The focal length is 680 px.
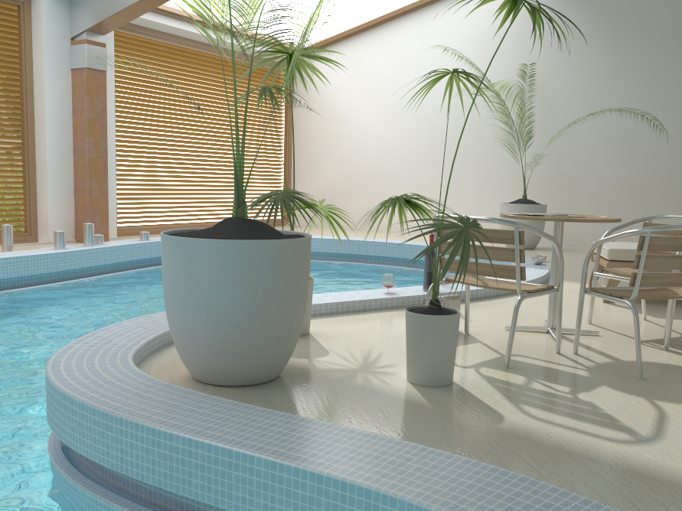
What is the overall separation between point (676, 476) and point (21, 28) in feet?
28.4

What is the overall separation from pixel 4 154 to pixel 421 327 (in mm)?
7320

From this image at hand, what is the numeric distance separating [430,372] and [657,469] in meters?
1.04

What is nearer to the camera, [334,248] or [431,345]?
[431,345]

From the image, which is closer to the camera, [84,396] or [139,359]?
[84,396]

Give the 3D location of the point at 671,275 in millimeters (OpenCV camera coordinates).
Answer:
(1611, 99, 3287)

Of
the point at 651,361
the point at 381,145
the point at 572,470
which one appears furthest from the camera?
the point at 381,145

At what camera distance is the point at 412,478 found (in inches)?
73.2

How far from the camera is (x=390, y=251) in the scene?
367 inches

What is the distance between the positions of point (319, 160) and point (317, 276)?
4.97 metres

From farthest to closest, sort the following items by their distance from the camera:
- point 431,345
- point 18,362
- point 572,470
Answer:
point 18,362 → point 431,345 → point 572,470

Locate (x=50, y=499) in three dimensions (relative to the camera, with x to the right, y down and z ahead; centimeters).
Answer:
(-103, 86, 239)

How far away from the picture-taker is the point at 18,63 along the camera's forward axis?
28.1 ft

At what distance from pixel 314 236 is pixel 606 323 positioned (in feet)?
19.1

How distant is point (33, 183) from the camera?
28.2ft

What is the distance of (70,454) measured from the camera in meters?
2.79

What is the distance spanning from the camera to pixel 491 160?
35.8ft

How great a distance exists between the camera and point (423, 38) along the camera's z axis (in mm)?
11398

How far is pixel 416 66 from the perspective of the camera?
37.7 feet

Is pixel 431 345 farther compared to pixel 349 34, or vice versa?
pixel 349 34

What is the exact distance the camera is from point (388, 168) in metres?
11.9

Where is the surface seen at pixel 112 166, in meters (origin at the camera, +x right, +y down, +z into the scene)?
(-3.11, -1.21, 9.30)

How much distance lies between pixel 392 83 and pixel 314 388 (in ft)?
31.5
